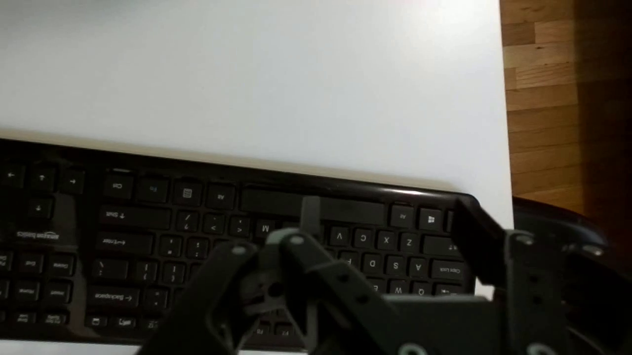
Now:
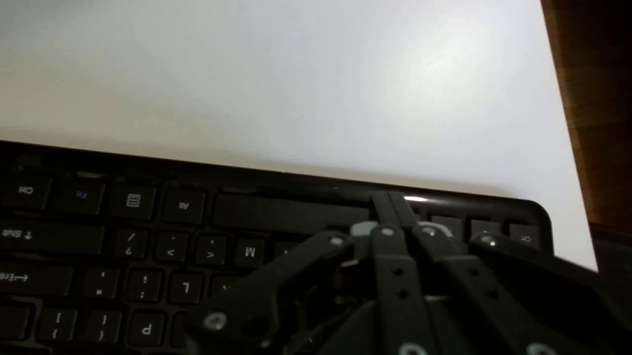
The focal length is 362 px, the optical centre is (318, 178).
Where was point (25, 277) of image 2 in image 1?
[123, 242]
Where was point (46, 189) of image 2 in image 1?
[130, 185]
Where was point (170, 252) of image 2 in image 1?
[212, 228]
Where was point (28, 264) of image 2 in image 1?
[124, 233]
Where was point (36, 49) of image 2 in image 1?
[108, 76]
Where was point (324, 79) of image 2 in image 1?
[321, 98]
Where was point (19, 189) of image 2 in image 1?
[113, 185]
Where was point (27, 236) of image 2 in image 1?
[122, 216]
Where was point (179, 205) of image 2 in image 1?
[218, 196]
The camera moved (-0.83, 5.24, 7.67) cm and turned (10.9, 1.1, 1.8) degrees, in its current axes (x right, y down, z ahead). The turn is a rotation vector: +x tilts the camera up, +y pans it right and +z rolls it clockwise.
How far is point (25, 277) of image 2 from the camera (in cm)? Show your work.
Same point in image 1: (123, 242)
Lens distortion: small
With the camera's turn undone = (123, 242) rotated by (-10.9, -1.1, -1.8) degrees = (106, 324)
Parallax in x = 106 − 25 = 81 px
Pixels from centre = 106 − 318 = -212 px
Depth = (focal length × move right − pixels from centre × move ahead) ÷ parallax = (362 × (-0.83) − (-212) × 7.67) ÷ 81 = (-300.46 − (-1626.04)) ÷ 81 = 1325.58 ÷ 81 = 16.4 cm
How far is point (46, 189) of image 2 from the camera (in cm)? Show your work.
Same point in image 1: (130, 185)
Lens distortion: small
With the camera's turn undone = (130, 185) rotated by (-10.9, -1.1, -1.8) degrees = (118, 262)
Parallax in y = 262 − 189 = 73 px
Pixels from centre = 262 − 178 = 84 px
Depth = (focal length × move down − pixels from centre × move ahead) ÷ parallax = (362 × 5.24 − 84 × 7.67) ÷ 73 = (1896.88 − 644.28) ÷ 73 = 1252.6 ÷ 73 = 17.2 cm
